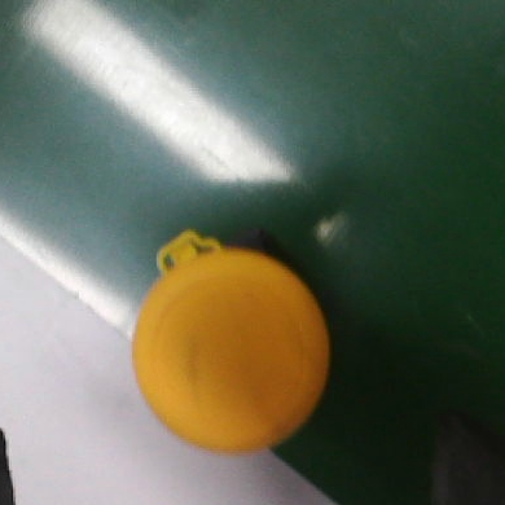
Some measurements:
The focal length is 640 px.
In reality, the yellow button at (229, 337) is 3.6 cm wide.
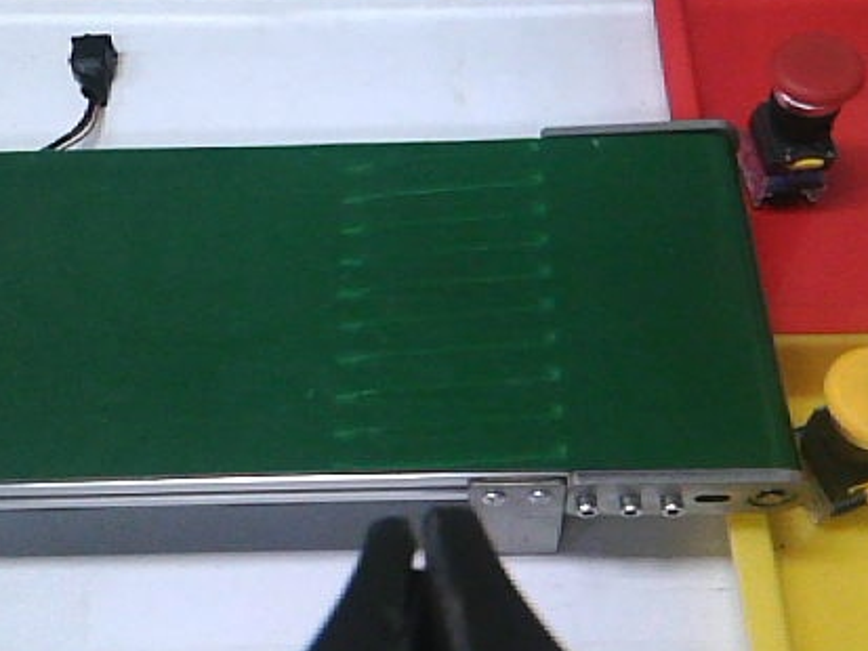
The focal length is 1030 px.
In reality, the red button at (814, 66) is 3.6 cm wide.
